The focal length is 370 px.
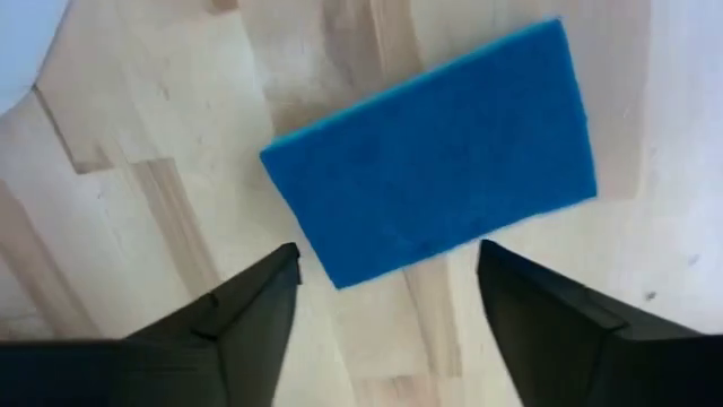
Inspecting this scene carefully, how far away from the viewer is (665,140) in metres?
0.14

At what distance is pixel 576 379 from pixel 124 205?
174 mm

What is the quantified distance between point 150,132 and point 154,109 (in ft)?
0.03

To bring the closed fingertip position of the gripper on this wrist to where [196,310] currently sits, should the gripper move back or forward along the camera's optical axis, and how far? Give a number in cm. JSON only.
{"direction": "back", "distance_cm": 4.3}

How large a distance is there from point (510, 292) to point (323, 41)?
0.10 m

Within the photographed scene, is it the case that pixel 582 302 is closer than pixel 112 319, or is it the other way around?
pixel 582 302

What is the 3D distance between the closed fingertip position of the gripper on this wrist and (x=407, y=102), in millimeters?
51

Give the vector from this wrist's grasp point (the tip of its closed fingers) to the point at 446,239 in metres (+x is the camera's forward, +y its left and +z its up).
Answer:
(0.022, -0.021, 0.005)

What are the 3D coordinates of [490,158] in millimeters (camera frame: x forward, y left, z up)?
(120, -43, 14)

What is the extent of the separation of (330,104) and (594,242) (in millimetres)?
123

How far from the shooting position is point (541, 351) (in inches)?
3.06

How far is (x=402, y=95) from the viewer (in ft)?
0.38

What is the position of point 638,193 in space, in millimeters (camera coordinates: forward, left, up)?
(144, -110, 3)

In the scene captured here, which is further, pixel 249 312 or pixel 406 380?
pixel 406 380

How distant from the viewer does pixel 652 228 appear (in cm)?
14.9

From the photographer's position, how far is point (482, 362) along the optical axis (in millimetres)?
180

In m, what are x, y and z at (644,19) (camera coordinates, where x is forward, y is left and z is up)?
(0.122, -0.096, 0.061)

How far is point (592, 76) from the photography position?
0.13 m

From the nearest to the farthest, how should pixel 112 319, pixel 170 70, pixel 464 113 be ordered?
pixel 464 113
pixel 170 70
pixel 112 319

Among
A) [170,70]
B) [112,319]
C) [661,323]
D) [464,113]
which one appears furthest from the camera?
[112,319]

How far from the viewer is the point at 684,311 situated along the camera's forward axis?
0.16 meters

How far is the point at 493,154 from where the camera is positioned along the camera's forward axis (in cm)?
12.0

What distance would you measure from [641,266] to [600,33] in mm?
98

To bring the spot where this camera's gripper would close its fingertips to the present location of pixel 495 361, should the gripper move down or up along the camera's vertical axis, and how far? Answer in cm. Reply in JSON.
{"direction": "down", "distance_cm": 6.0}

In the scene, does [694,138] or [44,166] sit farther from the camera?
[44,166]

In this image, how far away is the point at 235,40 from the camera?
0.13m

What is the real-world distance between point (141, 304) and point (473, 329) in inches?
6.39
